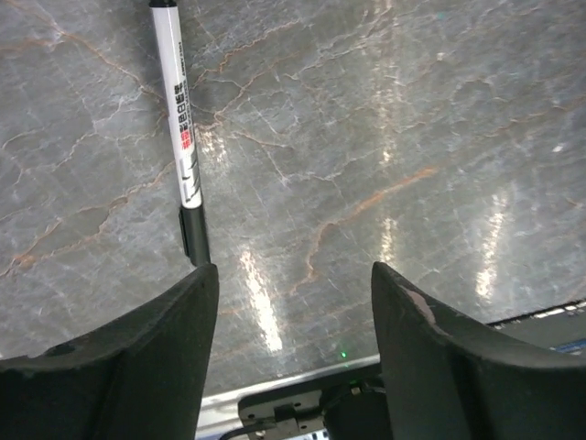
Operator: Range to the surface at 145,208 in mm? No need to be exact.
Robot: Roughly 213 mm
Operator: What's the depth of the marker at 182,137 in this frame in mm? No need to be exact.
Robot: Roughly 183 mm
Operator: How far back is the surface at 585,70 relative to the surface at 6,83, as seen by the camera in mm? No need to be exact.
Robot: Roughly 42 mm
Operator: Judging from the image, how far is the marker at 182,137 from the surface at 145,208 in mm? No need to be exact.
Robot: Roughly 52 mm
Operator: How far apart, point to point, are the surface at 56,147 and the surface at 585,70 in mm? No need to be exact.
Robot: Roughly 275 mm
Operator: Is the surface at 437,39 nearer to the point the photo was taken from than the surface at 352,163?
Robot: Yes
